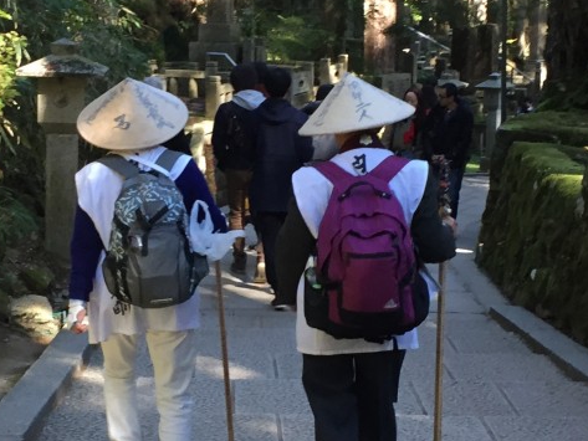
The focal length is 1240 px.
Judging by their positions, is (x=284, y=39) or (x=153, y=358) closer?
(x=153, y=358)

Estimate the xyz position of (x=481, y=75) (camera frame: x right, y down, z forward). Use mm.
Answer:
(5656, -4398, 37708)

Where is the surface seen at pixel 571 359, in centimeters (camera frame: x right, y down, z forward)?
(169, 85, 770)

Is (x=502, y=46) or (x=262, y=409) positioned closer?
(x=262, y=409)

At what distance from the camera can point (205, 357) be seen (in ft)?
26.1

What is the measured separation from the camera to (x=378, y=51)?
3161cm

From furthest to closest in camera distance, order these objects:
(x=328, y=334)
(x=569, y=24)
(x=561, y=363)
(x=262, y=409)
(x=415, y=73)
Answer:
(x=415, y=73) → (x=569, y=24) → (x=561, y=363) → (x=262, y=409) → (x=328, y=334)

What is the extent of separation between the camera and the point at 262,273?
10.9m

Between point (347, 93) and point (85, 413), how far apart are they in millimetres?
2592

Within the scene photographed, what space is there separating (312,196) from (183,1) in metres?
23.3

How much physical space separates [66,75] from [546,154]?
4.53 meters

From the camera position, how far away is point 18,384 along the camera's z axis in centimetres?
623

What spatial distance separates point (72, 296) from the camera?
4.65 meters

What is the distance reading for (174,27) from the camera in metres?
25.6

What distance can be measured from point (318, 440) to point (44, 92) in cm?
575

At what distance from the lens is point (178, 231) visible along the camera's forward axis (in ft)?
14.8

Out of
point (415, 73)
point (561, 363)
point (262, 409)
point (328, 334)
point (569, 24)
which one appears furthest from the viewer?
point (415, 73)

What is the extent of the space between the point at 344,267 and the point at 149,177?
0.92 m

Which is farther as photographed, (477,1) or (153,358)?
(477,1)

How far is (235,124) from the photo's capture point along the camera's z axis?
31.0 feet

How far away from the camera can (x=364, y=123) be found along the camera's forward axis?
4278 millimetres

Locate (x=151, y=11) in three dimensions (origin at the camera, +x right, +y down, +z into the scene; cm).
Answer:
(-228, -333, 1962)

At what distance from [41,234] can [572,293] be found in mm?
4291
